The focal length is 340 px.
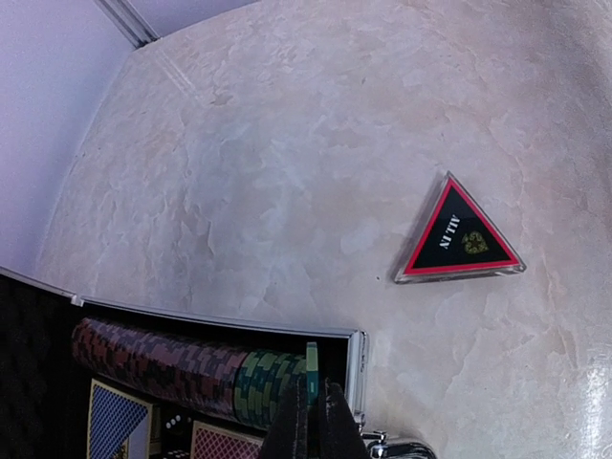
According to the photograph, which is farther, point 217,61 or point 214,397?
point 217,61

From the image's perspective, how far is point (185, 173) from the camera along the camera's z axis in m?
0.263

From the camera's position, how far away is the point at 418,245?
6.57 inches

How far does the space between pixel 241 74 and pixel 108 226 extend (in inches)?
7.47

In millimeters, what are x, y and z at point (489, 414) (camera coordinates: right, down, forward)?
(88, 90, 131)

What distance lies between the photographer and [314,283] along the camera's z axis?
190mm

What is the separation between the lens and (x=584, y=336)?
0.412ft

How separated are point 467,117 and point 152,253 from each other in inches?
9.72

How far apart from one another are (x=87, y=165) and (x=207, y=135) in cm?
19.0

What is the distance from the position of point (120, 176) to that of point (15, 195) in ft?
0.508

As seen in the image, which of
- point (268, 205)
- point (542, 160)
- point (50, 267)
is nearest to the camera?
point (542, 160)

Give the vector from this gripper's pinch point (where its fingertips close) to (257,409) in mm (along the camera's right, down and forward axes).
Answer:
(-22, 26, 35)

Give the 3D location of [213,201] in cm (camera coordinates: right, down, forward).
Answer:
(-6.8, -2.1, 24.0)

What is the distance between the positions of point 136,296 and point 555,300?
276mm

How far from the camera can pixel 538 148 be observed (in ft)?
0.559

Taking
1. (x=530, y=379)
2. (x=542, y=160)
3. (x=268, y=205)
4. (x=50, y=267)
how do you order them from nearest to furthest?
(x=530, y=379) < (x=542, y=160) < (x=268, y=205) < (x=50, y=267)

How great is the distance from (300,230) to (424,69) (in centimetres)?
15.2

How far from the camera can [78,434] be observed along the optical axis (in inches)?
6.66

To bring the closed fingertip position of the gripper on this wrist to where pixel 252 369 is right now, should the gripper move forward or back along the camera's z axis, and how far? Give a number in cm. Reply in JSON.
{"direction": "forward", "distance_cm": 4.5}

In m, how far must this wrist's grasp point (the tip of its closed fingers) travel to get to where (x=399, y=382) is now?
0.078

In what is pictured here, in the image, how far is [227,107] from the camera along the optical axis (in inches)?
10.96

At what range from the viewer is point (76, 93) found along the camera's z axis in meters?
0.369

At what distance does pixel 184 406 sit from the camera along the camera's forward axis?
152 mm

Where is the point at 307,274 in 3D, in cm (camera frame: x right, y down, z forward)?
(0.0, 2.6, 19.3)

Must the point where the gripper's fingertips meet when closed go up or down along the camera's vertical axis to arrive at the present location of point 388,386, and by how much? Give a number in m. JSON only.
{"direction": "down", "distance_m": 0.028}

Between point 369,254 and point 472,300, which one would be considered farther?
point 369,254

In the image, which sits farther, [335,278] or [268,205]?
[268,205]
